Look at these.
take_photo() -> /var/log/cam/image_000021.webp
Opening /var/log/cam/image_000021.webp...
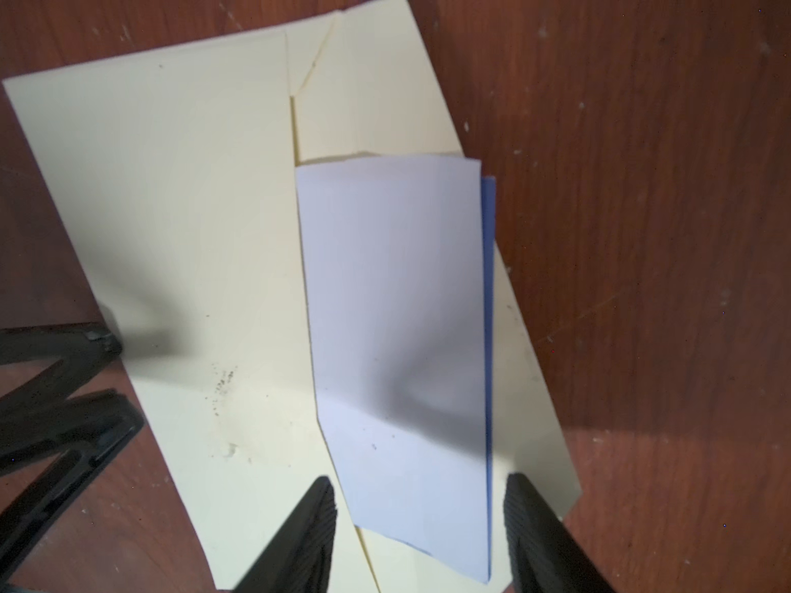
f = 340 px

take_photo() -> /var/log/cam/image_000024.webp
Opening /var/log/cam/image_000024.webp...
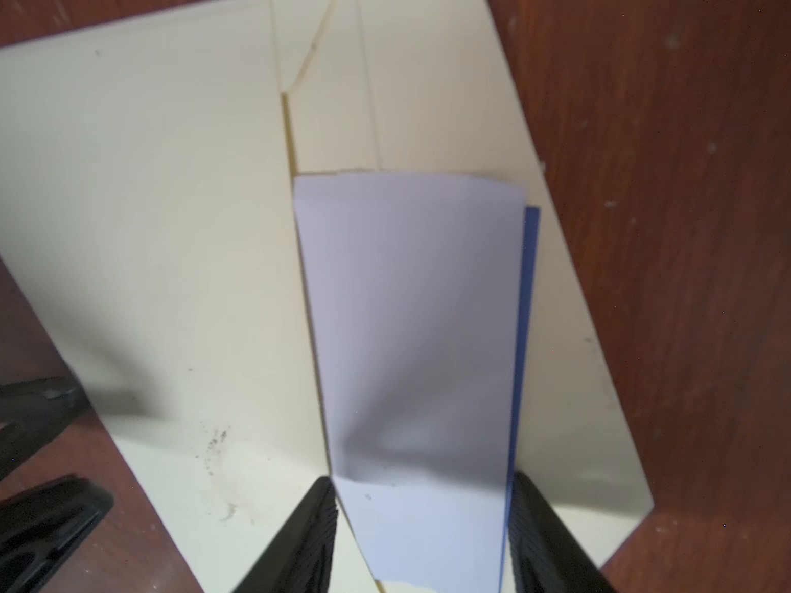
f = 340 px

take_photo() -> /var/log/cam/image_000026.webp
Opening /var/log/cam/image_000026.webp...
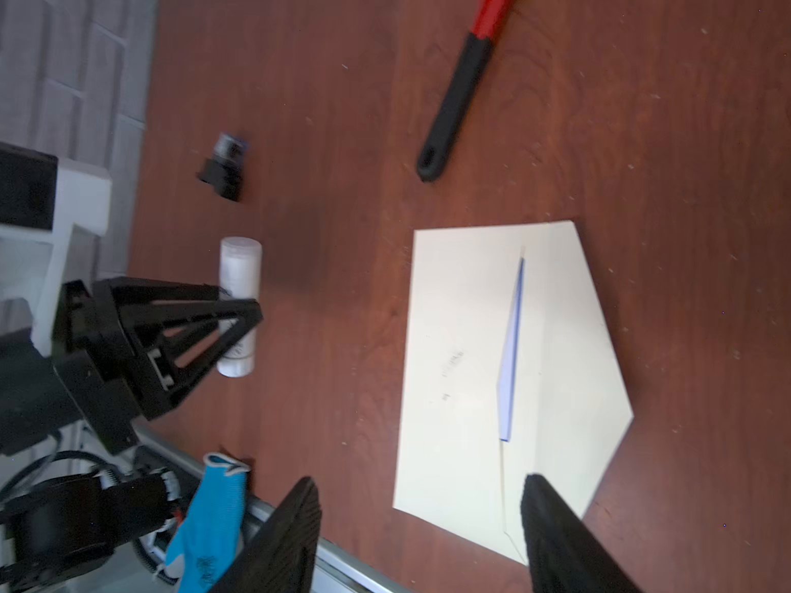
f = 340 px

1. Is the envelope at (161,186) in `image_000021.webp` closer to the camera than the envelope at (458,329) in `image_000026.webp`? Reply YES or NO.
YES.
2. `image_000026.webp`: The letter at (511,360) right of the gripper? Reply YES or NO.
YES.
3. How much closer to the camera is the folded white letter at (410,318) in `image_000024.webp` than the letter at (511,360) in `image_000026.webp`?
6.8 inches.
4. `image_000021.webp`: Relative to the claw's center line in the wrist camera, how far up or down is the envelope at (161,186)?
Up 2.7 inches.
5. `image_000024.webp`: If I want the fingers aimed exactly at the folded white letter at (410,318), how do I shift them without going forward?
Left 0.0 inches, then up 1.9 inches.
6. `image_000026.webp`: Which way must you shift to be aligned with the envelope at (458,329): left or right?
Right.
